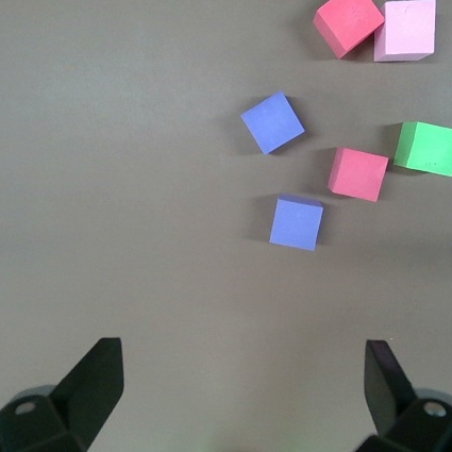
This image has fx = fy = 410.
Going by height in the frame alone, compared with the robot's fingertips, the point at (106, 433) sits lower.
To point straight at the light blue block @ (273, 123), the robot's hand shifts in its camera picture up.
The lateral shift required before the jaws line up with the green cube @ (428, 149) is 8.4 inches right.
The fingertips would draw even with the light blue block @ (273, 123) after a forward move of 14.8 inches.
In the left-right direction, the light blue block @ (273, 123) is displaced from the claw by 0.6 inches right.
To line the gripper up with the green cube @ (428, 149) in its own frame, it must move 4.1 inches up.
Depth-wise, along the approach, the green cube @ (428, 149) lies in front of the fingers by 14.7 inches.
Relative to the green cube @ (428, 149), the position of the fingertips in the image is lower.
